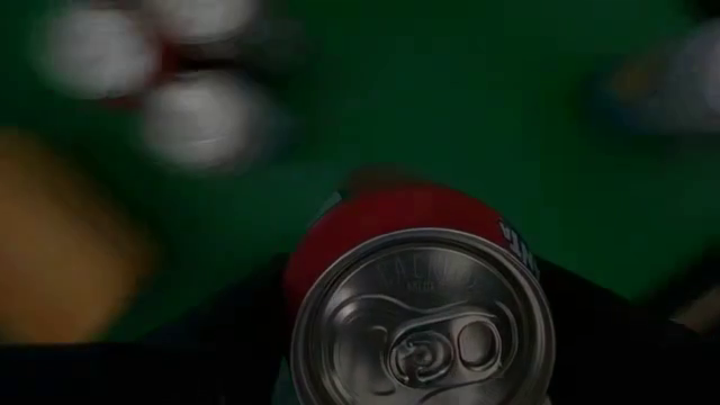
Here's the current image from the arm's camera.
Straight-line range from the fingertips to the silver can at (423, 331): 4 centimetres.
